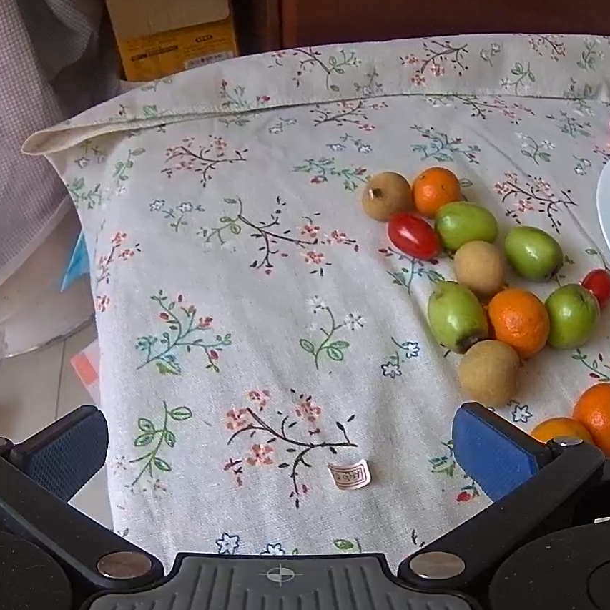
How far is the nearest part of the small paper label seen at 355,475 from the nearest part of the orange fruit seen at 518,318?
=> 0.082 meters
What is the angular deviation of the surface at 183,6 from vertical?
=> 6 degrees
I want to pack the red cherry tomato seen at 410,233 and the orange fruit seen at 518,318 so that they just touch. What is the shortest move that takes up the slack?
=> 0.047 meters
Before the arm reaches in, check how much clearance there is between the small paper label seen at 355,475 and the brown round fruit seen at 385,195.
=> 0.140 meters
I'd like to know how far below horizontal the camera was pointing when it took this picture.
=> 53 degrees
